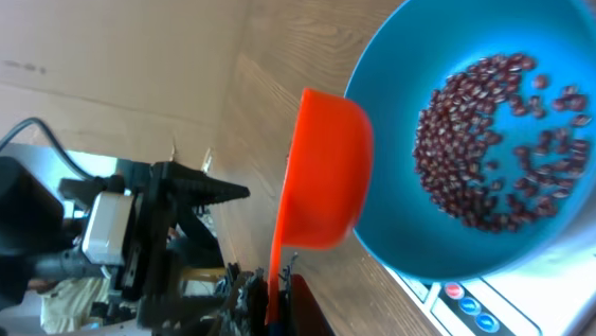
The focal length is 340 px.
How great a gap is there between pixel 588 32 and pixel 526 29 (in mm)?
36

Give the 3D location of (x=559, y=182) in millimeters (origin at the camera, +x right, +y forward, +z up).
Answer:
(134, 181, -8)

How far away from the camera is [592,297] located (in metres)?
0.18

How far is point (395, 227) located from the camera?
239mm

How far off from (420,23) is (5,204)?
0.31 meters

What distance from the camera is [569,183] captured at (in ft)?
0.58

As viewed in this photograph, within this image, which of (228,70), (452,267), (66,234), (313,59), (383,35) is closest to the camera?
(452,267)

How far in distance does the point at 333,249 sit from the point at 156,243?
0.21 m

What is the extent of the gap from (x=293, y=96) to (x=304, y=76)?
0.04 meters

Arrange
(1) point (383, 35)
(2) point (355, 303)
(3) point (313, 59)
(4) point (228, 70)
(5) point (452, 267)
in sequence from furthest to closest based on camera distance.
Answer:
(4) point (228, 70)
(3) point (313, 59)
(2) point (355, 303)
(1) point (383, 35)
(5) point (452, 267)

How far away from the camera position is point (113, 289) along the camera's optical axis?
26.1 cm

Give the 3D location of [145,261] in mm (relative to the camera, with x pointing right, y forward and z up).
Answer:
(-129, 285, -79)

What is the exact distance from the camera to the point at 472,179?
224mm

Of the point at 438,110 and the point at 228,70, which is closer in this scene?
the point at 438,110

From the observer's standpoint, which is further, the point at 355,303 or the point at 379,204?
the point at 355,303

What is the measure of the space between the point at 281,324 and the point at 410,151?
0.22 meters

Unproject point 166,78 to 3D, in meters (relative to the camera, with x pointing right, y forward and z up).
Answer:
(-0.348, 0.891, 0.236)

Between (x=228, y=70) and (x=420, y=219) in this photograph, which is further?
(x=228, y=70)

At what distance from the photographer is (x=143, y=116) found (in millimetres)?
919

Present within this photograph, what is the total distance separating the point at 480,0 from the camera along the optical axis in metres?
0.20

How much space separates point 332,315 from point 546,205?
0.28m

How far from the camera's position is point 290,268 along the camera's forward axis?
49.6cm

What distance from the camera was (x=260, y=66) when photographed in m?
0.74
